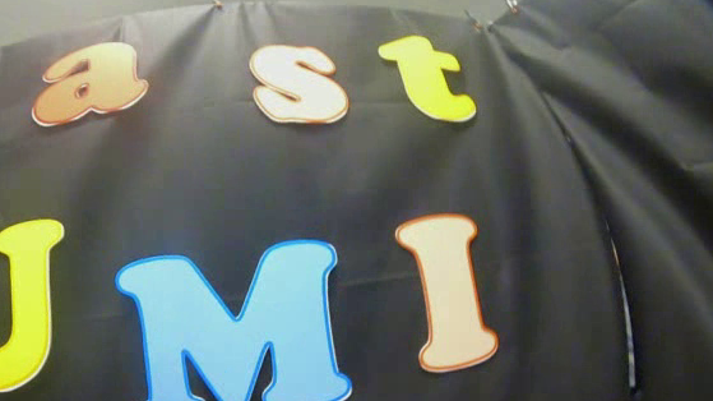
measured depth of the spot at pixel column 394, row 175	70 cm.
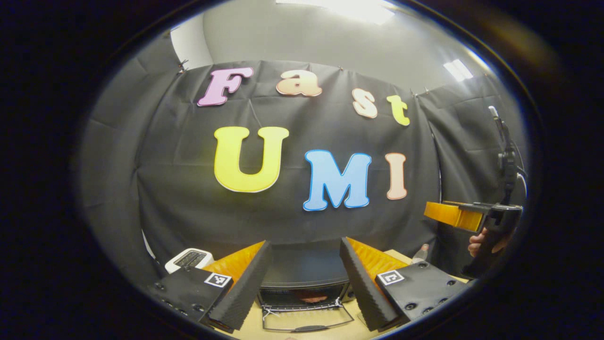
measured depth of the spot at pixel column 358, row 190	72 cm.
